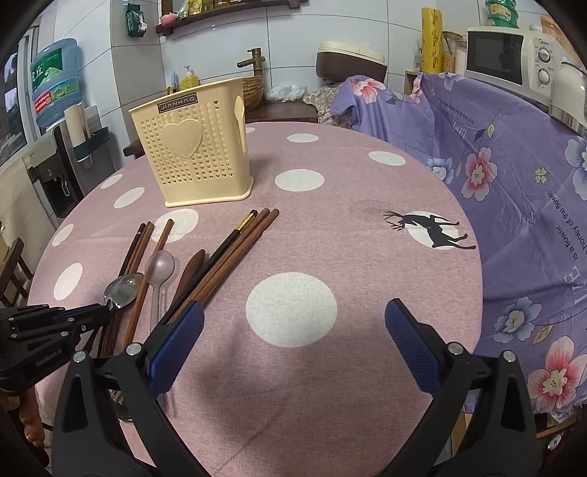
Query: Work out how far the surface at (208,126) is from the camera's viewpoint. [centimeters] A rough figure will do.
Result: 22
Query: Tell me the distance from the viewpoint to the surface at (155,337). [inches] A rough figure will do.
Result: 3
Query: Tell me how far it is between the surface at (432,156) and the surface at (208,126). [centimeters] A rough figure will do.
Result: 77
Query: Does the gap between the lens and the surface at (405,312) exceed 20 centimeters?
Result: No.
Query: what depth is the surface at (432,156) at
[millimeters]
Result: 675
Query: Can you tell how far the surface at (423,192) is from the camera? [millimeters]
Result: 286
